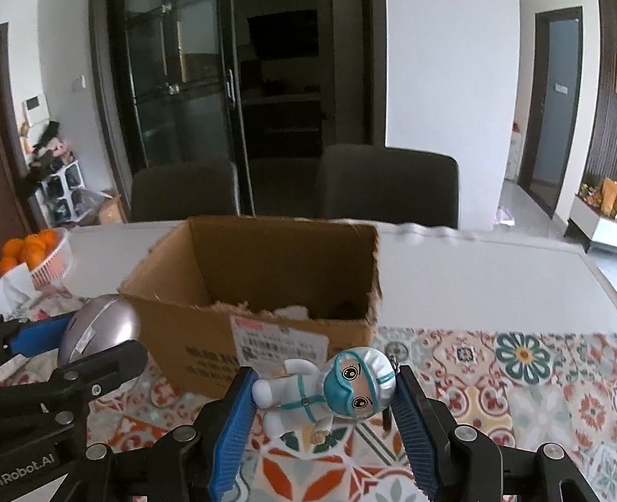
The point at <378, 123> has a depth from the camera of 4.3 ft.
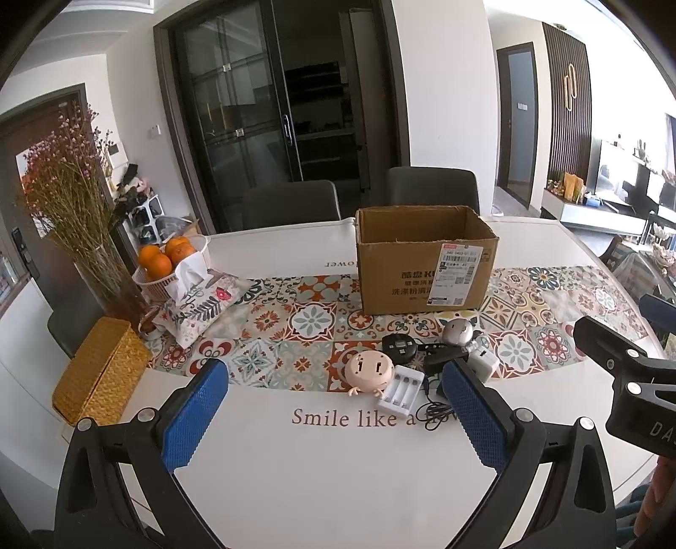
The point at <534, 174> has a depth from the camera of 7.0 ft.
